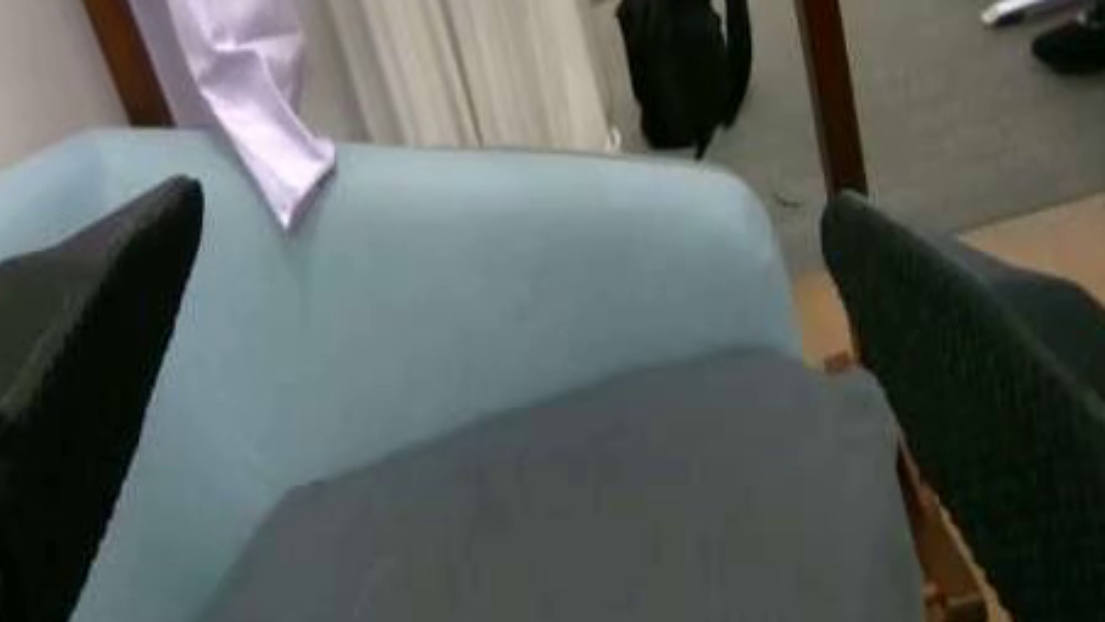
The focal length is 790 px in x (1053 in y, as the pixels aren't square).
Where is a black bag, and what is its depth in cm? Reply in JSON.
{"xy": [686, 52], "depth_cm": 188.3}
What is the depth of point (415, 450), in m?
0.798
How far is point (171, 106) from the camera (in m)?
0.948
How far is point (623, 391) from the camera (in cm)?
70.0
